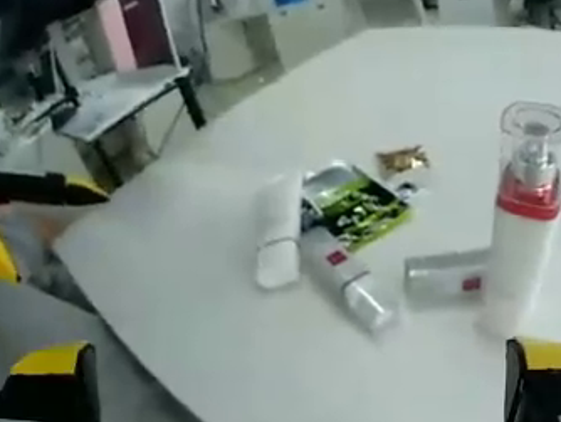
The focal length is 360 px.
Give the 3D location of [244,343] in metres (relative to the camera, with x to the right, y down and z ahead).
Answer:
(-0.032, 0.116, 0.294)

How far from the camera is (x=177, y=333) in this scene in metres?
0.323

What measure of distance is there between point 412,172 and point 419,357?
0.243m

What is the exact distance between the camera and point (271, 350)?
0.281 m

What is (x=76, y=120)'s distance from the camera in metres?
0.714

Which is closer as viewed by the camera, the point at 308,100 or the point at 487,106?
the point at 487,106

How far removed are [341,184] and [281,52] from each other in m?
2.863

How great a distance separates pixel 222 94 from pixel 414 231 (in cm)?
347.5

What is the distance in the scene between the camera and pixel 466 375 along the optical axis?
0.682ft

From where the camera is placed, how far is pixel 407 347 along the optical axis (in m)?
0.244

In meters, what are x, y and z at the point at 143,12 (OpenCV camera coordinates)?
(-0.303, -0.422, 0.643)

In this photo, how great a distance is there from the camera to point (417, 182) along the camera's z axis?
392 mm

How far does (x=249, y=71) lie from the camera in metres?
3.624

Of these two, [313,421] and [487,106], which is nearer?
[313,421]

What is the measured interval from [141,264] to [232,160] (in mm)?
239

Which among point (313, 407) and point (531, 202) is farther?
point (313, 407)

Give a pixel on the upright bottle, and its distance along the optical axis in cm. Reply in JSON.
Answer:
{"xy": [519, 222], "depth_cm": 15.6}

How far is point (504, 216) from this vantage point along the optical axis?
0.162m
